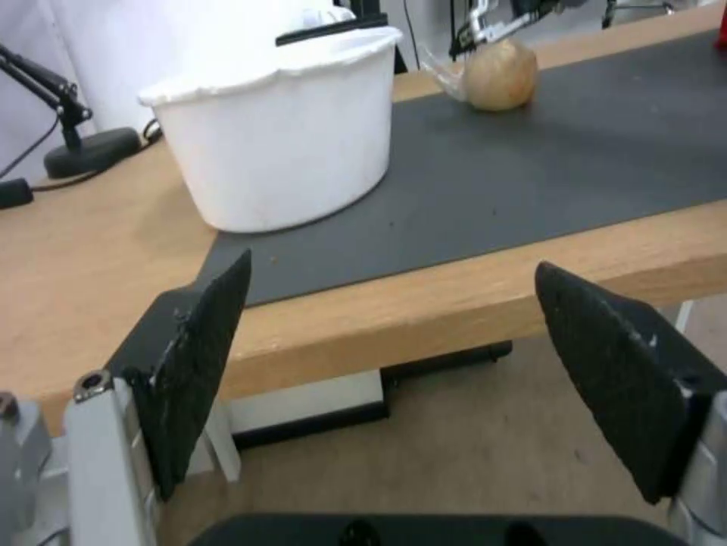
In this image, the depth of pixel (17, 31) is roughly 0.71 meters.
From the viewpoint of this photo, the bowl at (280, 136) is 0.26 meters away.
The camera's distance to pixel (138, 115) is greater than its distance to the beige bag at (499, 73) by 0.38 meters.
Comparing how far pixel (469, 323) and pixel (697, 502) are from the camera, the farther is pixel (469, 323).
Of pixel (630, 71) and pixel (42, 488), the more remote from the camera is pixel (630, 71).
